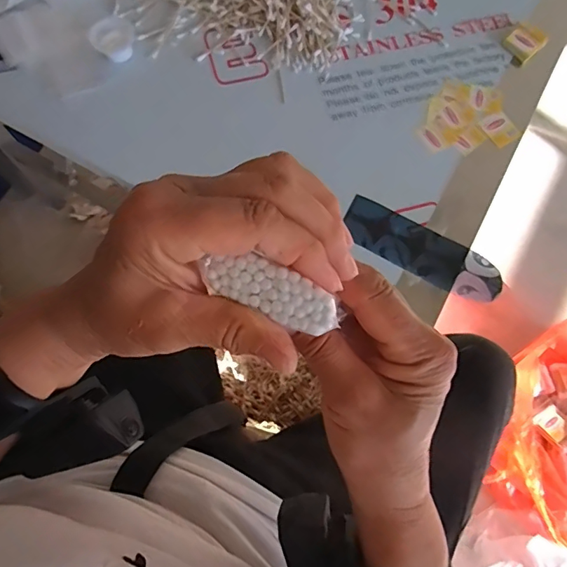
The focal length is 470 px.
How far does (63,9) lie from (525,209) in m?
0.967

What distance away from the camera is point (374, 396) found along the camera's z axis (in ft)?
0.710

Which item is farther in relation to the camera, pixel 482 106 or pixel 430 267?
pixel 482 106

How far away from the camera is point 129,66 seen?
0.607 metres

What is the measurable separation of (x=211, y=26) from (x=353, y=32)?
18.8 centimetres

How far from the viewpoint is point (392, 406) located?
0.215 metres

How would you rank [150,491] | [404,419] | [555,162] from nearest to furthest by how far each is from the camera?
[404,419]
[150,491]
[555,162]

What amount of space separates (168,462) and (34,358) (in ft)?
0.454

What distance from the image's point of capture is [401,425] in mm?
214

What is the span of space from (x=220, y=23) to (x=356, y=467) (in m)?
0.600

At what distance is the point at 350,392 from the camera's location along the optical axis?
21.8 centimetres

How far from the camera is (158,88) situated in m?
0.606

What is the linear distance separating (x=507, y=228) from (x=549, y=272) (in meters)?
0.131

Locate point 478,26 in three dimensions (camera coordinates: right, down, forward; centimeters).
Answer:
(26.5, -34.9, 64.0)

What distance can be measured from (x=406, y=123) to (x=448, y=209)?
0.127m

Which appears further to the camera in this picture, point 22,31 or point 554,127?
point 554,127

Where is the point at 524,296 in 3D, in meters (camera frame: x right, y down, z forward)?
(0.512, 0.028, 1.000)

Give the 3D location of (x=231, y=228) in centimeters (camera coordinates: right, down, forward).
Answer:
(-1.9, -2.0, 17.4)

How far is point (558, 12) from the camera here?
0.655 metres

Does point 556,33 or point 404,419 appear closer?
point 404,419

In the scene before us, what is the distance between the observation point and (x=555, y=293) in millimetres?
1000

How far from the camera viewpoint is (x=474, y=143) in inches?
23.05

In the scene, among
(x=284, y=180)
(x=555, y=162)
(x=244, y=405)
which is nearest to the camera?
(x=284, y=180)
